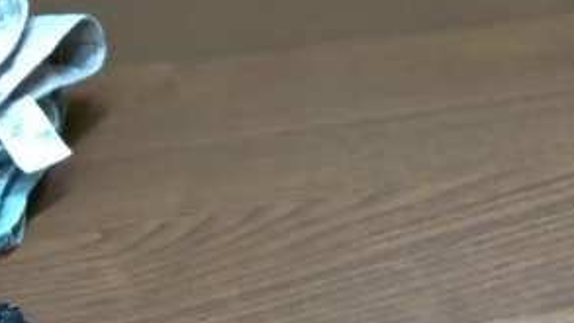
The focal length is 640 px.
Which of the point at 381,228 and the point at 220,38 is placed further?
the point at 220,38

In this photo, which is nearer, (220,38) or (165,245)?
(165,245)

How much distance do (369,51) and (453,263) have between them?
0.289m

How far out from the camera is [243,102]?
52.7 centimetres

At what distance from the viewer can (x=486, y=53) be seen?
55.9 centimetres

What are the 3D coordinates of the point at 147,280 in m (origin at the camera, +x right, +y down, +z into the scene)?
(-0.076, 0.065, 0.364)

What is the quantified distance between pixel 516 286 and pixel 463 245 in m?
0.040

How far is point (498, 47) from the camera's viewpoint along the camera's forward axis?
564 mm

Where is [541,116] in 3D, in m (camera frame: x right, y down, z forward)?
(0.190, -0.033, 0.460)

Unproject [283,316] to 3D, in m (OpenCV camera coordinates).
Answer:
(-0.001, 0.078, 0.329)

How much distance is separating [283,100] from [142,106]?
0.392 feet

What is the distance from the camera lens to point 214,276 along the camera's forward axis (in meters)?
0.359

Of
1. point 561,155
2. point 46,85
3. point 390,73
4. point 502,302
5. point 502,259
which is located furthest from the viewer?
point 390,73

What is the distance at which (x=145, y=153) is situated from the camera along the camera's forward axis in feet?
1.566

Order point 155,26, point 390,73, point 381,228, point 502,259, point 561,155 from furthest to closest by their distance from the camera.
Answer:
point 155,26
point 390,73
point 561,155
point 381,228
point 502,259

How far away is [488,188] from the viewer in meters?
0.395

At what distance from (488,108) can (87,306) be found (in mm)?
313

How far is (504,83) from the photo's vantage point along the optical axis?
0.509 meters

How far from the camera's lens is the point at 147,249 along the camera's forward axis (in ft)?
1.269

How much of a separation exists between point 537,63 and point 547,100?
0.069m

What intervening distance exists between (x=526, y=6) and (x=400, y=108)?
22.4 centimetres

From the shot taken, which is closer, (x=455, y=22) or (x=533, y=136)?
(x=533, y=136)

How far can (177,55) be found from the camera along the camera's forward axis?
0.611 meters
